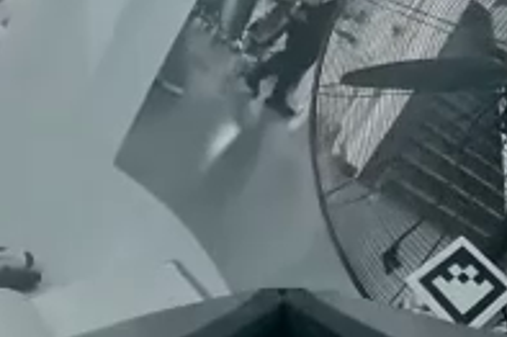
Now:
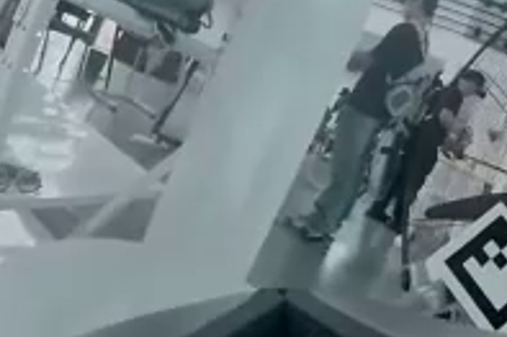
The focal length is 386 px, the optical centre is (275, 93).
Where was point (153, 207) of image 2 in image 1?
out of view
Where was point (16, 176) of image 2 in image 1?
out of view
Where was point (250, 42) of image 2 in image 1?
out of view
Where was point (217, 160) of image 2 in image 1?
out of view
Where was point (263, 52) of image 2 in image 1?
out of view
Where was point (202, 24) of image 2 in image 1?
out of view
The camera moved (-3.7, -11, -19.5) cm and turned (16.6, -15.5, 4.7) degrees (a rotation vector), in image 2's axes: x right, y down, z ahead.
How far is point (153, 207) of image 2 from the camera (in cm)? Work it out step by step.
In image 1: out of view, so can't triangulate
Depth by eye ~ 94.3 cm
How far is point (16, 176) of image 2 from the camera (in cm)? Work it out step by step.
In image 1: out of view, so can't triangulate
Depth by eye ~ 69.9 cm
